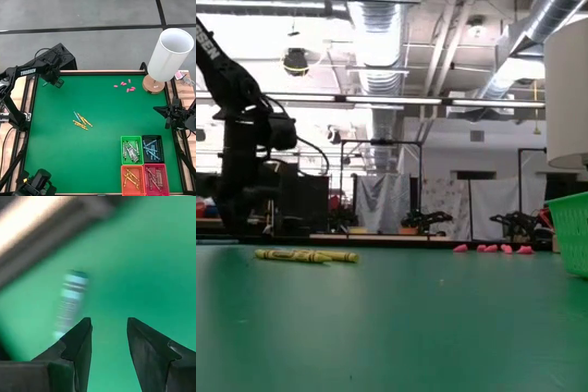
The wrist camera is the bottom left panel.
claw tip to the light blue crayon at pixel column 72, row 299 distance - 1.9in
